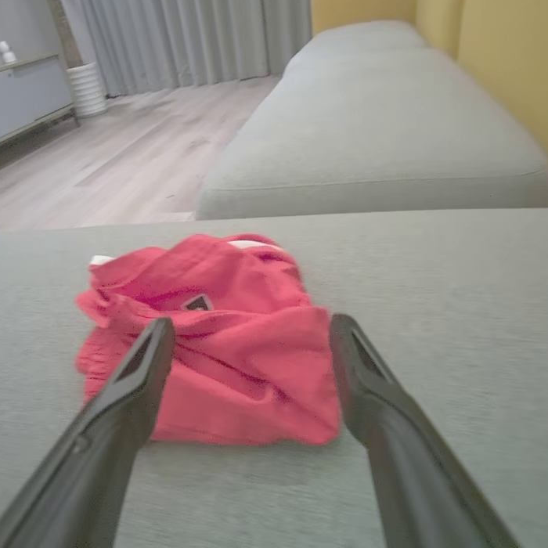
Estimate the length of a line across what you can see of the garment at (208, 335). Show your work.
Real span ~ 12.9 cm
Edge pixels: (208, 236), (208, 442)
Span in the image = 442 - 236 = 206 px
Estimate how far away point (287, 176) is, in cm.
62.4
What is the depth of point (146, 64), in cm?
365.6
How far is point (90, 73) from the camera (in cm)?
315.0
